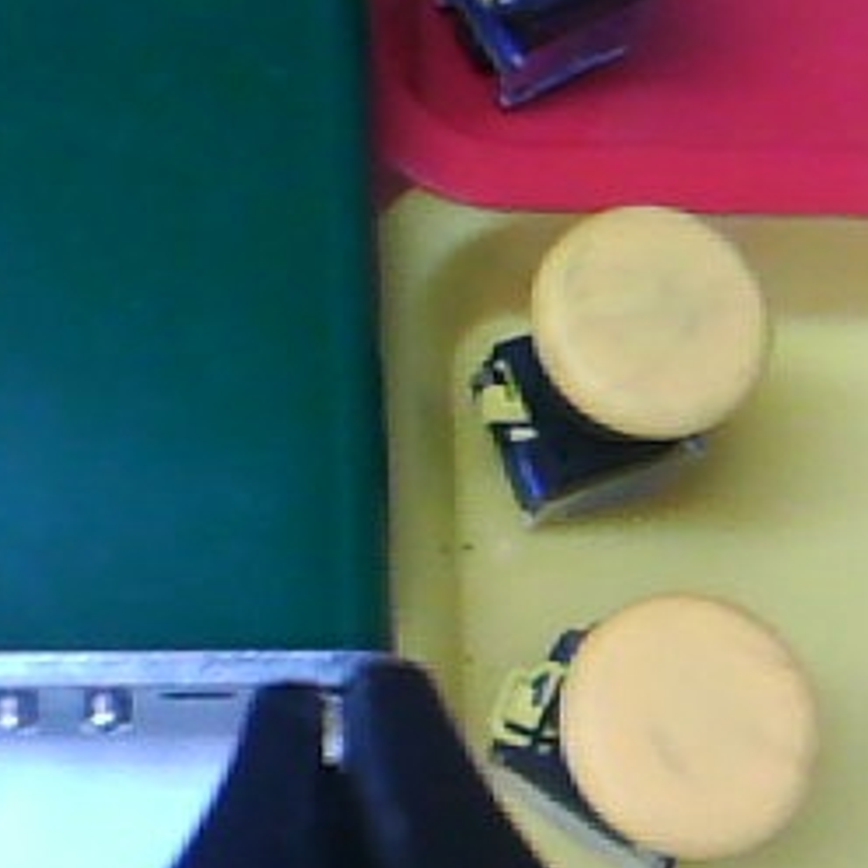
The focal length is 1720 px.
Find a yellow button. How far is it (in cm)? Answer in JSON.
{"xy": [687, 712], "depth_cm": 25.0}
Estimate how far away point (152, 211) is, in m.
0.28
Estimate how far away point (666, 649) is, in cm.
25.3
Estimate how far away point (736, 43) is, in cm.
37.0
